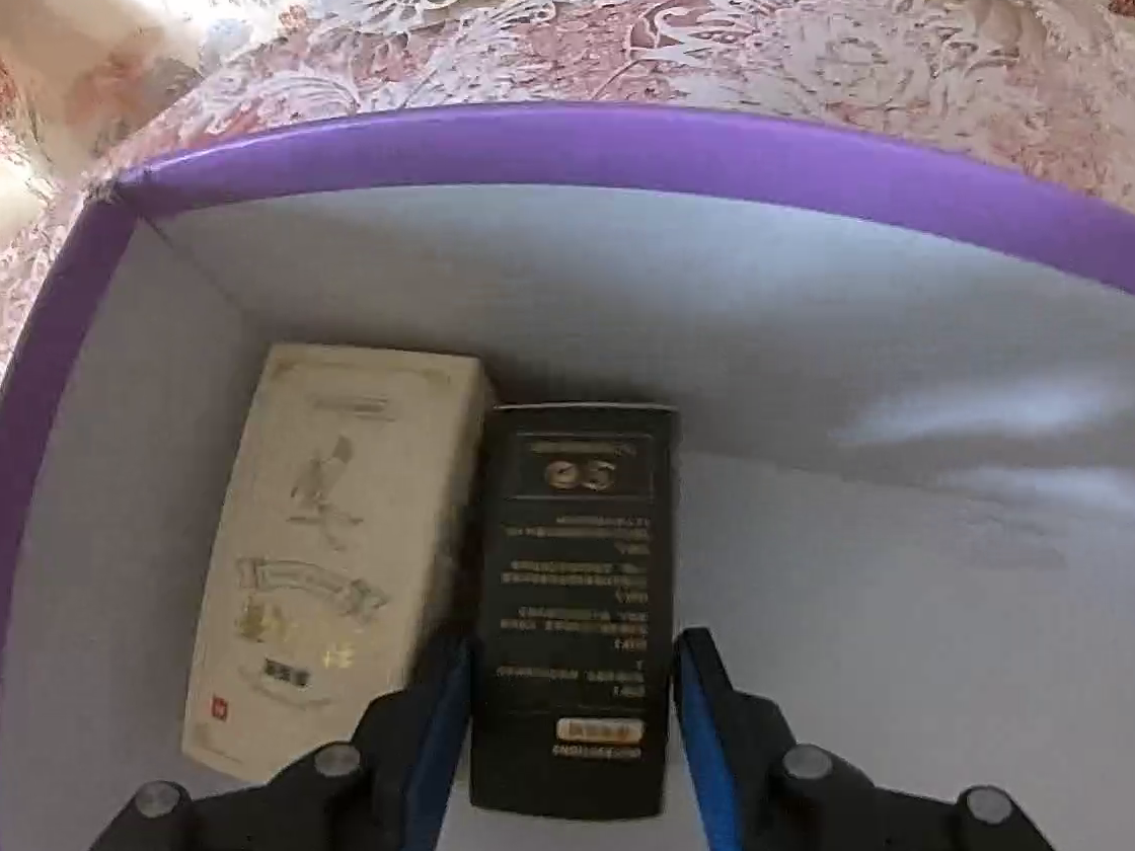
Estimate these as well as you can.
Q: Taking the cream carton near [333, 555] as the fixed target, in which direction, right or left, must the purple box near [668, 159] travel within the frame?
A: Left
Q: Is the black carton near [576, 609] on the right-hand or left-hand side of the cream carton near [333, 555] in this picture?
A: Right
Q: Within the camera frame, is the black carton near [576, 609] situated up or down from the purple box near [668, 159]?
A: Down
